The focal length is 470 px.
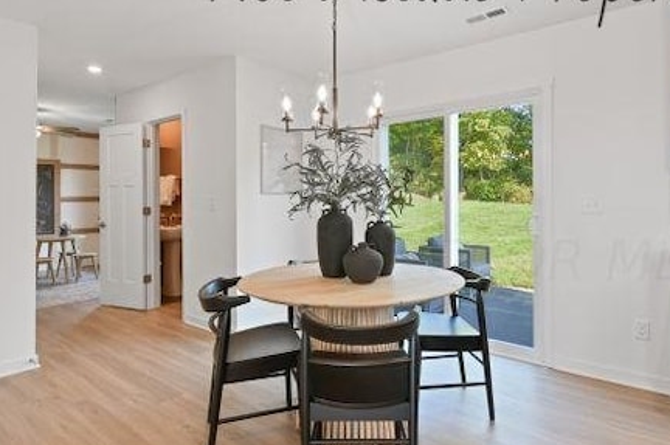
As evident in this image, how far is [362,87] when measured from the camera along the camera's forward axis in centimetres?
433

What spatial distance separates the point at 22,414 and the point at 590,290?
3.46 meters

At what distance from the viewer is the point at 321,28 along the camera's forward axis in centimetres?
329

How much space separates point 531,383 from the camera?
9.66ft

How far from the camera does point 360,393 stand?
1.74 metres

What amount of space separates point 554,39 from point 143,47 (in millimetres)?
3112

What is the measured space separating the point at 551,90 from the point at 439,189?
3.78ft

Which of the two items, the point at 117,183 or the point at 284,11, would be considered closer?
the point at 284,11

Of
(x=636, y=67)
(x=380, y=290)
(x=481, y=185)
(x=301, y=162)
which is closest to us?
(x=380, y=290)

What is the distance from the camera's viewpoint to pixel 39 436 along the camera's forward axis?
2450mm

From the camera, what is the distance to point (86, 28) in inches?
132

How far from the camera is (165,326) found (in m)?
4.41

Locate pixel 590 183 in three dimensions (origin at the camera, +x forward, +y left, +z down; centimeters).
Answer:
(300, -169, -26)

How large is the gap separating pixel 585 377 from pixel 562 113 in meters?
1.76

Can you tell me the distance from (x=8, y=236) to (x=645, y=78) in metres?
4.26

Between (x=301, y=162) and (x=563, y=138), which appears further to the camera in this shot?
(x=301, y=162)

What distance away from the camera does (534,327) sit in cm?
333

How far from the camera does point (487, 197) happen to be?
3.59 m

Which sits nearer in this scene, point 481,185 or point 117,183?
point 481,185

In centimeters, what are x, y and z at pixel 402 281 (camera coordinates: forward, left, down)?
(222, -32, 28)

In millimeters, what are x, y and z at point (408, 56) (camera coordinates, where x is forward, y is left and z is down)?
(3824, -622, -1398)

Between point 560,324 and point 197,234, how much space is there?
10.3ft

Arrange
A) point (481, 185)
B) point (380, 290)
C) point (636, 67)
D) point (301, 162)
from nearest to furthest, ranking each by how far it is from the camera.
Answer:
point (380, 290) → point (636, 67) → point (481, 185) → point (301, 162)
